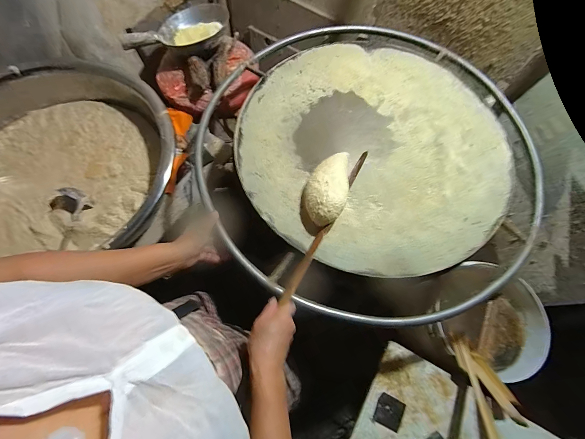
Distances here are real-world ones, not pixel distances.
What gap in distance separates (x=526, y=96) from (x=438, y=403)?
879mm

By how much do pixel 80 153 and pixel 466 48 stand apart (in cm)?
118.2

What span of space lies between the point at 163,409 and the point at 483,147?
2.519ft

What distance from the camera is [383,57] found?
0.737m

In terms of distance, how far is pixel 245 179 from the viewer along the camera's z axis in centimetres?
58.4

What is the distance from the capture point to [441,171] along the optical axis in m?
0.608

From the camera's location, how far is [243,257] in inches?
21.16

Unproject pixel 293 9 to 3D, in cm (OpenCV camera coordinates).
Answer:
(0.5, -81.1, 104.2)

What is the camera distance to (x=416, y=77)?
71.1 centimetres

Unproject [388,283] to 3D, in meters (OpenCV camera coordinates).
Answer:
(0.284, 0.188, 0.795)

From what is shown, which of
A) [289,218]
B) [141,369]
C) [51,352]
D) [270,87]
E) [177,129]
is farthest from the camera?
[177,129]

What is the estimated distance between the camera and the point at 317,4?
0.975 m

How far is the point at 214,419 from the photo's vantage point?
0.216 metres

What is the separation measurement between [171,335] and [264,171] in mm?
402

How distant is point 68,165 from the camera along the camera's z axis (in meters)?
0.721

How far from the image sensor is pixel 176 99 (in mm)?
840

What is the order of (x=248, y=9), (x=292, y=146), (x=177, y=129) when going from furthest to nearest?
(x=248, y=9)
(x=177, y=129)
(x=292, y=146)

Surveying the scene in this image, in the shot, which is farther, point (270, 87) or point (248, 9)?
point (248, 9)

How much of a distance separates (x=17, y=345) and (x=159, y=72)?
92.0 centimetres

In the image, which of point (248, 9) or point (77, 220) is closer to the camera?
point (77, 220)

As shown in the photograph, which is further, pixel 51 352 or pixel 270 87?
pixel 270 87

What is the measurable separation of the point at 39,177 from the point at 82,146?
13.0 cm

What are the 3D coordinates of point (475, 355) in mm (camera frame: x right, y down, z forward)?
(465, 347, 685)
